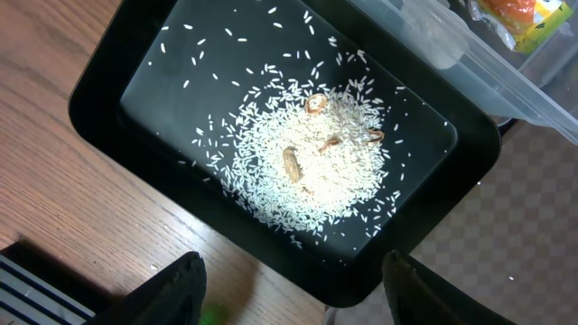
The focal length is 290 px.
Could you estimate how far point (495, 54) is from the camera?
0.130m

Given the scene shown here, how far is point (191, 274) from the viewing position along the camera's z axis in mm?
85

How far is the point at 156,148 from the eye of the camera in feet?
0.830

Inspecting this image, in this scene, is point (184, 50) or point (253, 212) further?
point (253, 212)

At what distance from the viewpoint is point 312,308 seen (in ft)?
0.946

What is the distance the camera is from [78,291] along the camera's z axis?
11.11 inches

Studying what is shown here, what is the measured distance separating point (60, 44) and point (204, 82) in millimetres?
123

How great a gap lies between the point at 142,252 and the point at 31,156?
0.429ft

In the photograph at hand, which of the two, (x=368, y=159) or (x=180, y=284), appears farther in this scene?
(x=368, y=159)

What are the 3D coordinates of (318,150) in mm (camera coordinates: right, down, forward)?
(22, -11, 239)

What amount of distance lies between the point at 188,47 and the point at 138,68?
46 millimetres

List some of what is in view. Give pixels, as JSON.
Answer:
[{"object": "clear tub", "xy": [470, 54]}]

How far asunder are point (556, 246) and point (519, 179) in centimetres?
7.5

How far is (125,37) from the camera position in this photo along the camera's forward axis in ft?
0.677

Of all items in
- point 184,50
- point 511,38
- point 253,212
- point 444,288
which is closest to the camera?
point 444,288

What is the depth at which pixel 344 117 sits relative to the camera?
233 millimetres

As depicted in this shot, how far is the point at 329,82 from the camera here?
233 millimetres

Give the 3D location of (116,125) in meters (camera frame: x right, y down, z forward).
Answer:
(-0.148, -0.033, 0.247)
